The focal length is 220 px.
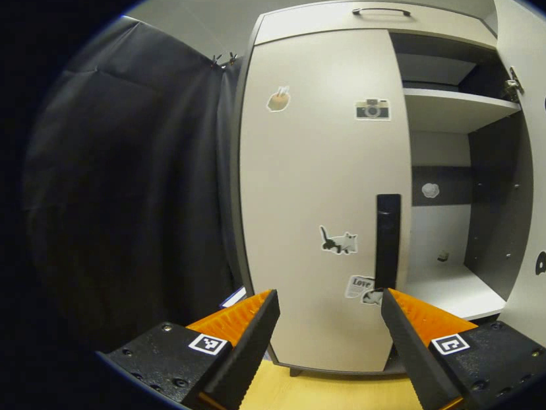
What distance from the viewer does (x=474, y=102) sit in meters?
0.176

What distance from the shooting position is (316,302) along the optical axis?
301 millimetres

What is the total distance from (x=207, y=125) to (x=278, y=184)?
70.9 centimetres

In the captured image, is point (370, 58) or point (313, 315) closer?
point (370, 58)

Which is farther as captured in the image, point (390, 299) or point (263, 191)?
point (263, 191)

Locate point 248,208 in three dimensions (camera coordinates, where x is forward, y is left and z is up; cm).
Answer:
(32.8, 3.9, -0.6)

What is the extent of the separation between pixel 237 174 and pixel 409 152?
0.831 ft

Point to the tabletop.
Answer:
(332, 402)

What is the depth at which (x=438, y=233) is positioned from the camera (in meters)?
0.436

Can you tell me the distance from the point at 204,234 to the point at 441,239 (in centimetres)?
85.1

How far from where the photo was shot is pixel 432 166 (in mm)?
423

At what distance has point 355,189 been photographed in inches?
9.85

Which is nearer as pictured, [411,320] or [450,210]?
[411,320]

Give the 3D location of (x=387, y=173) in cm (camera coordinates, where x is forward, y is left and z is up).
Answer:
(22.8, -14.1, 4.5)

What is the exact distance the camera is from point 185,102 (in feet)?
2.260

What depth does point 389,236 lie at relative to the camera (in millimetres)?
207

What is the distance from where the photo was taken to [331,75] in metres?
0.242

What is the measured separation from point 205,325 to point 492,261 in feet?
1.774
